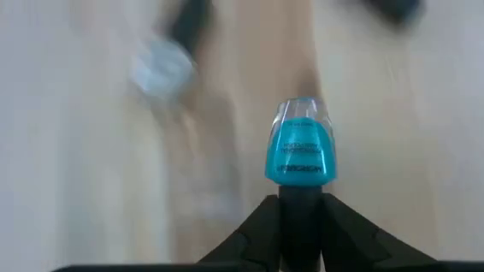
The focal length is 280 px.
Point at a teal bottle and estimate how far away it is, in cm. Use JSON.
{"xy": [300, 153], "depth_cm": 9.5}
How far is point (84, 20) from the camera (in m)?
0.147
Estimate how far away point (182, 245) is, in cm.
13.0
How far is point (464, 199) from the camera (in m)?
0.129
